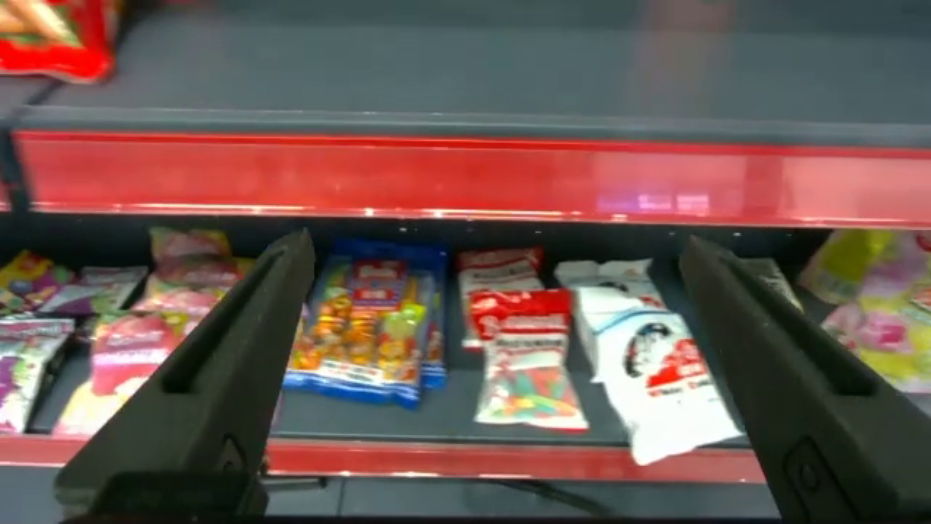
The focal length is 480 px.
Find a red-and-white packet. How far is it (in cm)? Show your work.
Position in the image: (528, 395)
Edge pixels: (524, 292), (531, 424)
Apparent span = sqrt((531 - 524)**2 + (424 - 292)**2) = 132 px
True span ~ 14.1 cm
Distance = focal length * true span / apparent span = 480 * 14.1 / 132 = 51.3 cm
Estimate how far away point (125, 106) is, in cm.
21.8
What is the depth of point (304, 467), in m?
0.469
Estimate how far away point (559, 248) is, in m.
0.602
